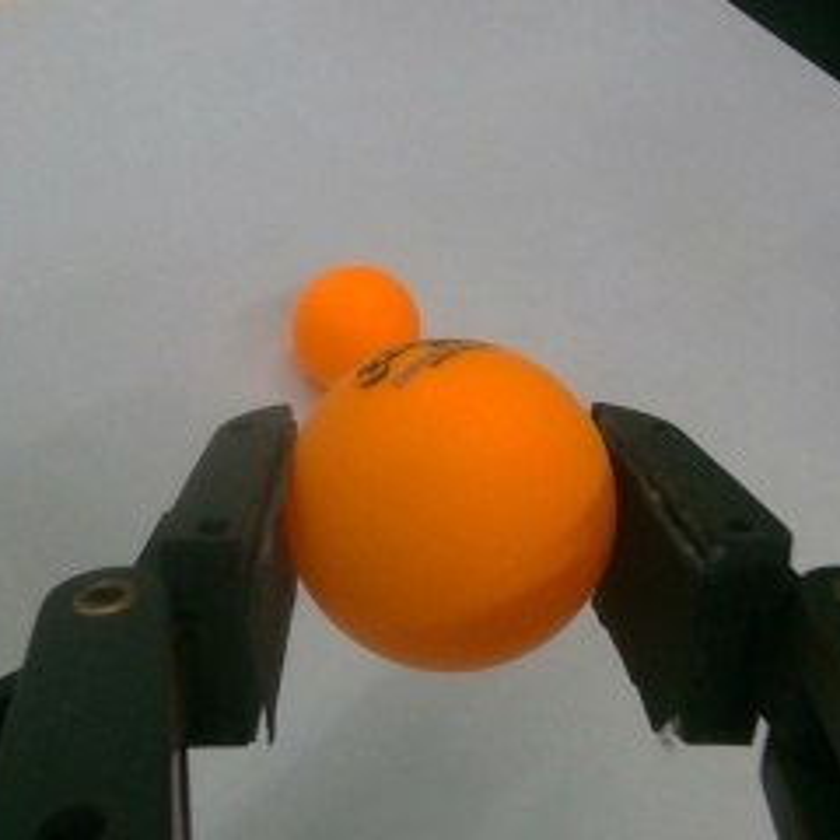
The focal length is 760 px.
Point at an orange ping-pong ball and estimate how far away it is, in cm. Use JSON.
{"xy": [449, 505], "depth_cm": 7.1}
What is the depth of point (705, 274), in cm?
33.7
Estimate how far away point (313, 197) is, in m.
0.296
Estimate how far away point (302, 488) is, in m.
0.081
